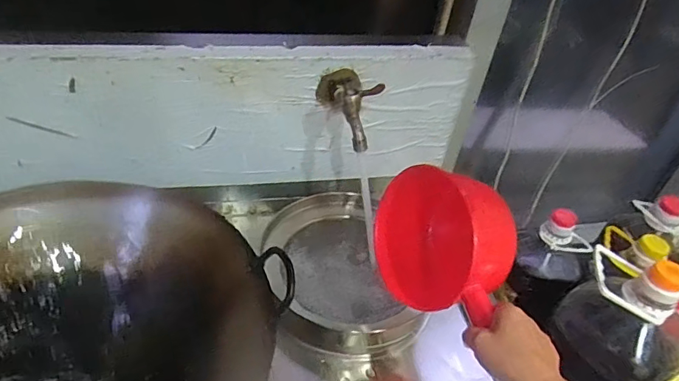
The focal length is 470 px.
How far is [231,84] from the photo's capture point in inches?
29.55

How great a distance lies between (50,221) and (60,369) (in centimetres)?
20.2

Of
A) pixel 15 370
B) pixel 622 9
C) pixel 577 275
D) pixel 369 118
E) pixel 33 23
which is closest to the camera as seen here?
pixel 15 370

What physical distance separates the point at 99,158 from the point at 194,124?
0.174 metres

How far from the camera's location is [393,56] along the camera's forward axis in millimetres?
789

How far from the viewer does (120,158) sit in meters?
0.798

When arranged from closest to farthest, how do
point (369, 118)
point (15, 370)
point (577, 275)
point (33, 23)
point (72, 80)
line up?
point (15, 370) → point (72, 80) → point (577, 275) → point (369, 118) → point (33, 23)

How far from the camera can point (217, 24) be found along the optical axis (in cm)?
128.9

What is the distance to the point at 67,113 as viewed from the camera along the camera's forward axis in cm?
72.3

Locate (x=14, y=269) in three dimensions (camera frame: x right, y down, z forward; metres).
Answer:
(-0.444, 0.108, 0.632)

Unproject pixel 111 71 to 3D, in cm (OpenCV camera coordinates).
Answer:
(-33.3, -17.4, 68.7)

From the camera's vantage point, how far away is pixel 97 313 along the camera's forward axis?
2.137ft

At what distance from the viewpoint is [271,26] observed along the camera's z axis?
1351 mm

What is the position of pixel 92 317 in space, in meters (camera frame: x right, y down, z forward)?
(-0.347, 0.178, 0.650)

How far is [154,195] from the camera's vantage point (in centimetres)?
66.2

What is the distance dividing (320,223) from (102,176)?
39.0 centimetres

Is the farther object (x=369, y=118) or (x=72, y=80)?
(x=369, y=118)

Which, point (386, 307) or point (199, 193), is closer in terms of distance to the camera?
point (386, 307)

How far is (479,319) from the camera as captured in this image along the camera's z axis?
54.4cm

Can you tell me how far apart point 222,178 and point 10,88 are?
349 mm

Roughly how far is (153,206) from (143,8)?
730 millimetres

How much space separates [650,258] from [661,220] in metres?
0.152
